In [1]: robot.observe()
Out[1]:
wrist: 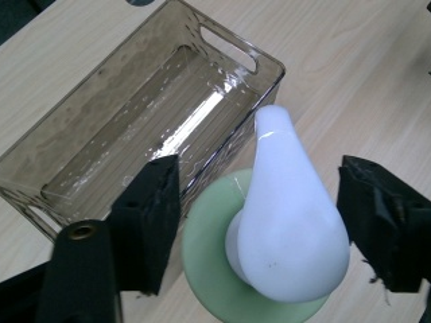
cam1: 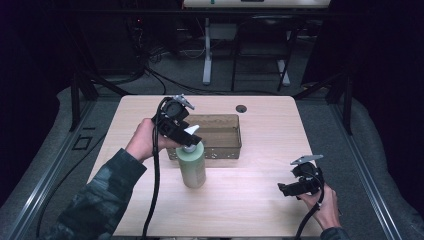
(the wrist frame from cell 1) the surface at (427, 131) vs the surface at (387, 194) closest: the surface at (387, 194)
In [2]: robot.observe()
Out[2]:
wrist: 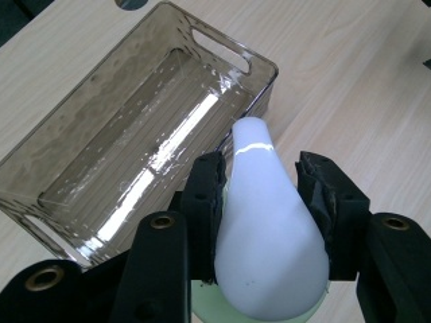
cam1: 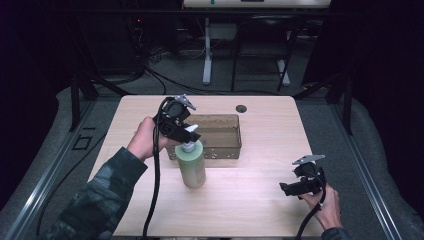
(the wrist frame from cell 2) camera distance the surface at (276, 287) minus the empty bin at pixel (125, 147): -11.0 inches
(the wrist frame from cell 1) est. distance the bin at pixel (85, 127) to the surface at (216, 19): 8.8 inches
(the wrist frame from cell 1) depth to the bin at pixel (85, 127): 13.3 inches
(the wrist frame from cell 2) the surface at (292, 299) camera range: 2.9 inches
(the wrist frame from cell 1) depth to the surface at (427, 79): 14.2 inches
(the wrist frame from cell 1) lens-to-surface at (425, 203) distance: 2.6 inches
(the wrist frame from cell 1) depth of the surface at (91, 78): 11.8 inches
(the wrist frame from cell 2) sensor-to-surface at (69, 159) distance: 13.7 inches
